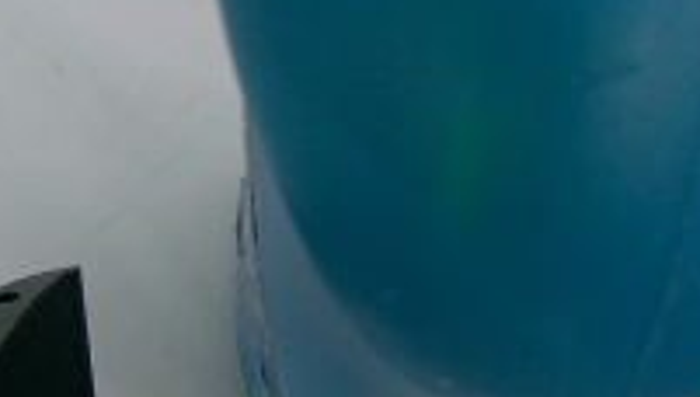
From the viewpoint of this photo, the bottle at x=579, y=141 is 1.7 inches away.
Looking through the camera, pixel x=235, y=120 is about 8.8 inches away.
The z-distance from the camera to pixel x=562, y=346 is 1.9 inches.
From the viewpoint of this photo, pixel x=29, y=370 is 3.2 inches away.
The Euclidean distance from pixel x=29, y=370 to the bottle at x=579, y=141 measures 2.6 inches.
